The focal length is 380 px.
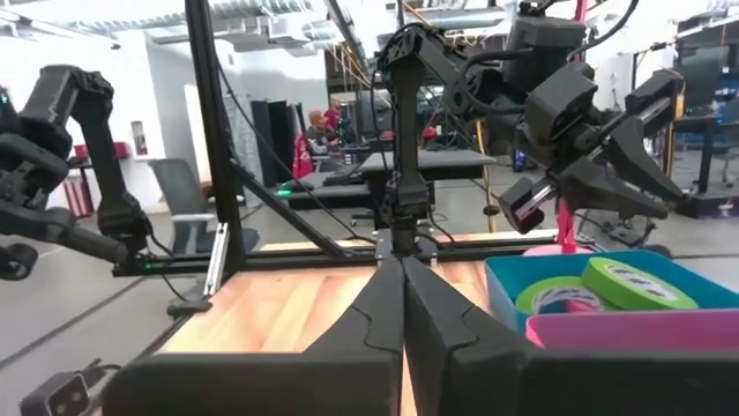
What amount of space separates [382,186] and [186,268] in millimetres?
699

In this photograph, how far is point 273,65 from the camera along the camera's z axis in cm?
500.7

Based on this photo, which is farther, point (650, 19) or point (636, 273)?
point (650, 19)

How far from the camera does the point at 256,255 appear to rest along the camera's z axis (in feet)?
2.728

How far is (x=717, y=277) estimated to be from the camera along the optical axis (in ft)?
7.966

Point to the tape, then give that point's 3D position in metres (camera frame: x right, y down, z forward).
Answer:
[629,283], at (0.318, 0.088, 0.448)

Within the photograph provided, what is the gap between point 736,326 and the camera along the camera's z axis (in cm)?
39.0

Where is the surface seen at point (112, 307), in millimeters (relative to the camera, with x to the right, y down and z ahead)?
(-1766, 673, 2579)

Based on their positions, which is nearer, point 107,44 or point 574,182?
point 574,182

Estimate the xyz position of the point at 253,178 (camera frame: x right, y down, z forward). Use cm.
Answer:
(-22.9, -6.6, 75.7)

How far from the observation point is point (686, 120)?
12.865 feet

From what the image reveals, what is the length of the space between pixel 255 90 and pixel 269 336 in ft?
16.486

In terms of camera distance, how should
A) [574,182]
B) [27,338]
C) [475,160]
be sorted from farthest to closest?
[27,338]
[475,160]
[574,182]

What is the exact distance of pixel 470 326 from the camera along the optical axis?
0.067 metres

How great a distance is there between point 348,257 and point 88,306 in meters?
2.755

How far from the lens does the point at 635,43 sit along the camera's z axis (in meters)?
4.952

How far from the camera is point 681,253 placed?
2.844m

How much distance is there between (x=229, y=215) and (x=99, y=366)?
1.229 ft
